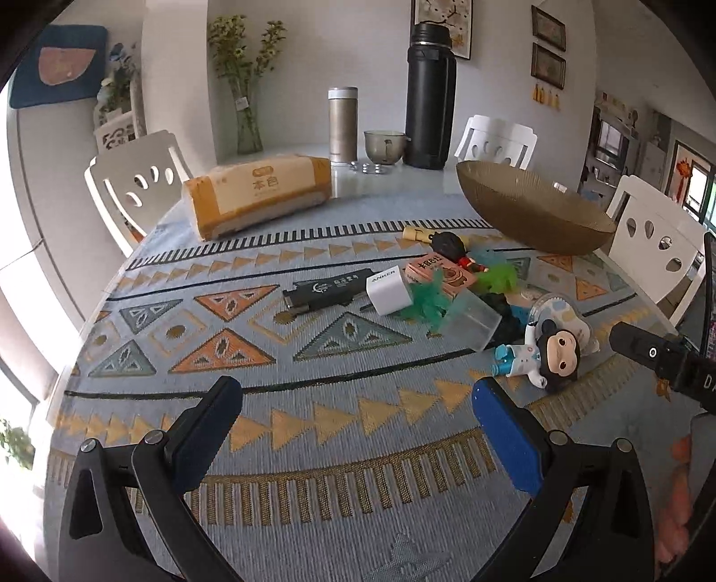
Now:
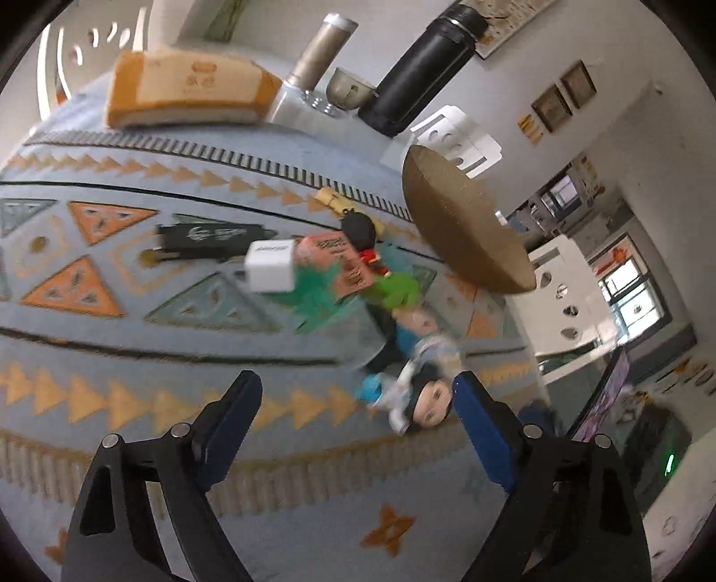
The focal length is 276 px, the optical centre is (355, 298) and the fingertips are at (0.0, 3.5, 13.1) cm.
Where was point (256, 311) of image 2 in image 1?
[388, 330]
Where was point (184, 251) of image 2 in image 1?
[312, 303]
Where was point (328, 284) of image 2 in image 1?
[439, 290]
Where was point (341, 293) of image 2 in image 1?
[452, 293]
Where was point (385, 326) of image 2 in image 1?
[496, 304]
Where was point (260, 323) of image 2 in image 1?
[395, 338]
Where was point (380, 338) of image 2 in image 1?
[496, 316]
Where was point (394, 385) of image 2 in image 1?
[522, 348]
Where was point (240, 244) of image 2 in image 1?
[358, 284]
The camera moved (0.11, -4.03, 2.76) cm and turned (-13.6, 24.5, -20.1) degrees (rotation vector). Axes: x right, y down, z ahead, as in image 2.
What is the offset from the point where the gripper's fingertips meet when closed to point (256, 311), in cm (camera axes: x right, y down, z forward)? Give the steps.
In image 1: (388, 330)
Lens distortion: small
With the camera's turn undone = (388, 330) rotated by (13.6, -24.5, 20.1) degrees = (267, 253)
Shift in y = 253 - 311 = -58 px
Pixels from centre = 253 - 298 = -45 px
Depth = (focal length * move down - pixels from centre * move ahead) / shift = (276 * (-4.03) - (-45) * 2.76) / (-58) = (-1112.28 - (-124.2)) / (-58) = -988.08 / (-58) = 17.0 cm
Right of the camera ~ -6.4 cm
Down from the camera ~ 0.8 cm
From the fingertips = (right, down, depth) - fingertips = (-6.4, 0.8, 17.0) - (0.0, 3.5, 13.1) = (-6.4, -2.7, 3.9) cm
Would closing now pinch that exact spot? no
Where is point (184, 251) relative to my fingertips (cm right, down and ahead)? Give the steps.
In image 1: (312, 303)
Lens distortion: too large to triangulate
Depth ~ 15.1 cm
Right of the camera ~ -11.0 cm
Down from the camera ~ -3.1 cm
From the fingertips = (right, down, depth) - fingertips = (-11.0, -3.1, 15.1) - (0.0, 3.5, 13.1) = (-11.0, -6.6, 2.0) cm
Would closing now pinch that exact spot? no
